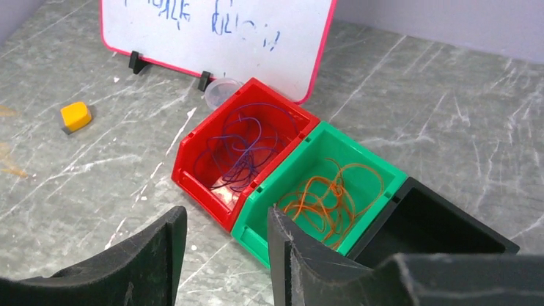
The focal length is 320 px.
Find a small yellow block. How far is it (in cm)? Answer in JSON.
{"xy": [76, 117], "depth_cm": 54.2}
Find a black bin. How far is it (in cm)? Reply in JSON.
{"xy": [419, 226], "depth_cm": 39.5}
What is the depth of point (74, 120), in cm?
53.8
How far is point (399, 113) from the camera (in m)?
0.484
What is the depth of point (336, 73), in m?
0.532
